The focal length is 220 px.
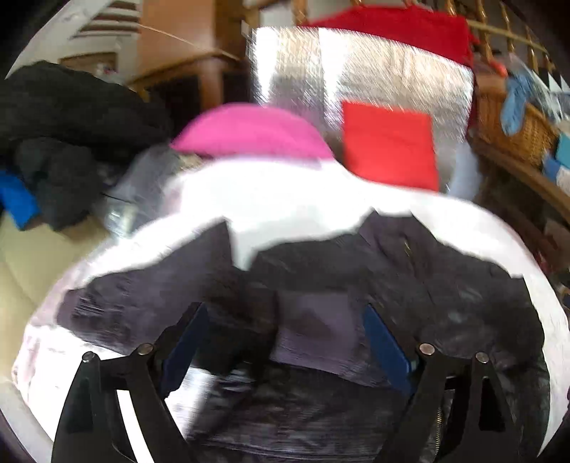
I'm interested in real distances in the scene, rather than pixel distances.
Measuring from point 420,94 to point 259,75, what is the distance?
0.68 m

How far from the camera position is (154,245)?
0.39m

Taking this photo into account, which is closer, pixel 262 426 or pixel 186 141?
pixel 262 426

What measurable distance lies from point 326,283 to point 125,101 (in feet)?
2.02

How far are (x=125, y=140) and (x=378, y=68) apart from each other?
0.91m

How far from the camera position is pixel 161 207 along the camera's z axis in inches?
20.20

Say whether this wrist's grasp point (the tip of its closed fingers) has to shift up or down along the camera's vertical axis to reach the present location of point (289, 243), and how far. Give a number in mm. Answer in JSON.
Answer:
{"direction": "up", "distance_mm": 36}

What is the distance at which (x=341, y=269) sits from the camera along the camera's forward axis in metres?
0.29

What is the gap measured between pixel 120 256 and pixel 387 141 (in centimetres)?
87.7

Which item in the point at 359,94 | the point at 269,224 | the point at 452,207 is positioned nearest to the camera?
the point at 269,224

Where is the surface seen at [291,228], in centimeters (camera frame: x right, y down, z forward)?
(1.5, -3.1, 42.6)

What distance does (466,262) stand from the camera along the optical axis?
296 mm

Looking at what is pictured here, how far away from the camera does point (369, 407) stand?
0.15 m

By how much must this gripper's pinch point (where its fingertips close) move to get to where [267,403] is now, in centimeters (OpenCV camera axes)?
(-1.4, 10.4, 2.3)

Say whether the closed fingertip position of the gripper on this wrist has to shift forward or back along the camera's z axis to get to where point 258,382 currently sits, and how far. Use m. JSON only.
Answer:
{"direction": "forward", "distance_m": 0.039}

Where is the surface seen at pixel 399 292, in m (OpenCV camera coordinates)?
(0.148, 0.062, 0.249)

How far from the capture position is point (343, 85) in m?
0.69

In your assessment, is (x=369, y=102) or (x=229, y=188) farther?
(x=369, y=102)

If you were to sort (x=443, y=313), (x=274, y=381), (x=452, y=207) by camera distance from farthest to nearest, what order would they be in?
1. (x=452, y=207)
2. (x=443, y=313)
3. (x=274, y=381)

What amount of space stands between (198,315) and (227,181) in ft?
1.53

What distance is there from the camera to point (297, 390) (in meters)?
0.17

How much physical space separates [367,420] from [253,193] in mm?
484

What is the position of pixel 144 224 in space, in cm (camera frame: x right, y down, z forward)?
(-34.1, -4.7, 45.3)

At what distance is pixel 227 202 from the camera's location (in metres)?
0.51

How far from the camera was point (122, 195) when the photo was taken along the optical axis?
1.318 ft

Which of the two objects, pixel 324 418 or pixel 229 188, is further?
pixel 229 188

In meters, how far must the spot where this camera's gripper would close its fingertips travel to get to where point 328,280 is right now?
0.15
